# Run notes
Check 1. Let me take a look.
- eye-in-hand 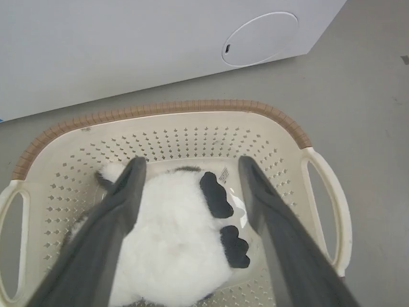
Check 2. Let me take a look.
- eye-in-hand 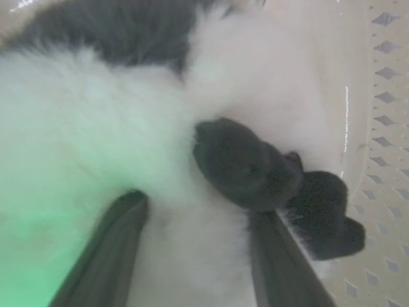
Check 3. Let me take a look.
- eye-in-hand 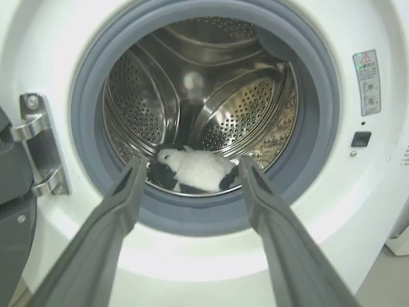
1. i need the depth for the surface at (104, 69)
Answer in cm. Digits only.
25.2
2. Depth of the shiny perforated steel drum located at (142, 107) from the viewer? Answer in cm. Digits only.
65.9
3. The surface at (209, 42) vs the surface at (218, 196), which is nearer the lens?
surface at (218, 196)
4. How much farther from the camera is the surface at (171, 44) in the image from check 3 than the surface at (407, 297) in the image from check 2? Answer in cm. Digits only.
49.7
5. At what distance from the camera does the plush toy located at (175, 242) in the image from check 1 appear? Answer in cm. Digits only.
23.4
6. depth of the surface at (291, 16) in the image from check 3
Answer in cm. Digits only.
24.1
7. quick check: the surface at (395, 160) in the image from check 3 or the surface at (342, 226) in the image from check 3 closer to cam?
surface at (395, 160) in the image from check 3
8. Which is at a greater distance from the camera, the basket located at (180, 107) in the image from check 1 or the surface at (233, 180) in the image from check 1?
surface at (233, 180) in the image from check 1
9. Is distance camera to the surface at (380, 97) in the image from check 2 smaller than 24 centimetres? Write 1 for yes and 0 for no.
1
